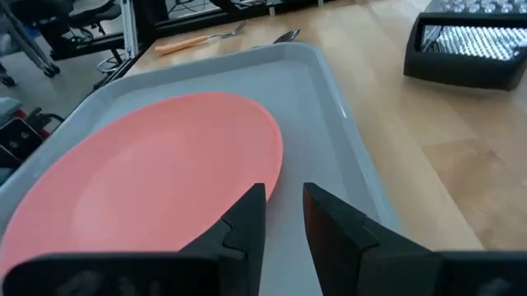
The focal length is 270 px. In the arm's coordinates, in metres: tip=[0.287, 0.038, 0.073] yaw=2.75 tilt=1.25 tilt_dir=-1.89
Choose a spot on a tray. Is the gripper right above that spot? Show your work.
Tray: pixel (278, 74)
Going straight down, the gripper lands at: (310, 283)
Error right in the image ≈ -0.004 m
Error up in the image ≈ 0.285 m
Image right, in the arm's axes = (cos(yaw), sin(yaw)) = (cos(2.75), sin(2.75)) = (-0.924, 0.382)
Image up, in the arm's axes = (-sin(yaw), cos(yaw)) = (-0.382, -0.924)
Move = error right × image right + error up × image up = -0.004 × (-0.924, 0.382) + 0.285 × (-0.382, -0.924) = (-0.105, -0.265) m
New position = tip + move = (0.287, 0.038) + (-0.105, -0.265) = (0.182, -0.227) m
Distance to move = √((-0.105)² + (-0.265)²) = 0.285 m
Lined up (within 0.02 m)? 0.285 ≥ 0.02, so no
